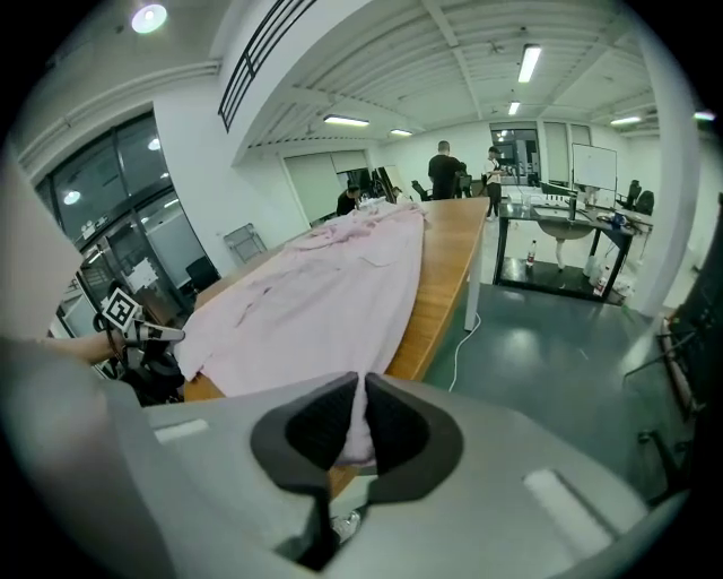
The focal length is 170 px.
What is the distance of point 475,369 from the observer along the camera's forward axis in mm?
779

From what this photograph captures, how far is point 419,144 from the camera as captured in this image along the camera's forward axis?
4594mm

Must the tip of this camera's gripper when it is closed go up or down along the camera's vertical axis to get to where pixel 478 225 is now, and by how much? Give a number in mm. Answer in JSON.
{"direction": "up", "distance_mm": 200}

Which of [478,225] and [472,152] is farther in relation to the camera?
[472,152]

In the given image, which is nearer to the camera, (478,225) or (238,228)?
(478,225)

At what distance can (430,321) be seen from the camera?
0.17m

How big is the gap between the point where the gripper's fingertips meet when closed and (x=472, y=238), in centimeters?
32.6

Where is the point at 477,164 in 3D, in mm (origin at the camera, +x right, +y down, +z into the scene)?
(3626, -3991, 4062)

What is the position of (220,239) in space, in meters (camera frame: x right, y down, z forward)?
(-2.784, -0.997, 2.682)

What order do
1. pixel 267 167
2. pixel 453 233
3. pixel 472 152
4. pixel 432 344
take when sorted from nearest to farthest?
pixel 432 344
pixel 453 233
pixel 267 167
pixel 472 152

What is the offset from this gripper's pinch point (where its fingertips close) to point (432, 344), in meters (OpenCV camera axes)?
(0.071, -0.003, 0.041)

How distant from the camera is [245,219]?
9.748 ft

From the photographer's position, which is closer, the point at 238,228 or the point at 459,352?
the point at 459,352

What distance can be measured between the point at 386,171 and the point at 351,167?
1296 mm

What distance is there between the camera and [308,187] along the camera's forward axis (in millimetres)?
4052

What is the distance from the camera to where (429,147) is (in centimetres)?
449.2

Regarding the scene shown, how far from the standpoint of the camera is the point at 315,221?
443.2cm

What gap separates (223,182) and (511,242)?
5135mm

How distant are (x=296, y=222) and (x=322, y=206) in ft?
3.54

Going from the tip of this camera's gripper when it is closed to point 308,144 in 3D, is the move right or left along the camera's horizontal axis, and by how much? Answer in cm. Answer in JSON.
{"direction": "left", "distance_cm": 143.7}

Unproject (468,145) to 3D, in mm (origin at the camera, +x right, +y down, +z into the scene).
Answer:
(3284, -4527, 3837)

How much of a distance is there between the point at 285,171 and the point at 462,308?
4489 millimetres

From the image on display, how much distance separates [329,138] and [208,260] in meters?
4.52

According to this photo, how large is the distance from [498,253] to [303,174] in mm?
4700

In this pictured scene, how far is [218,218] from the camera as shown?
2570mm

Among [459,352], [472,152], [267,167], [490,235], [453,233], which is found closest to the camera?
[453,233]

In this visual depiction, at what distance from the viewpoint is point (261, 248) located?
10.614ft
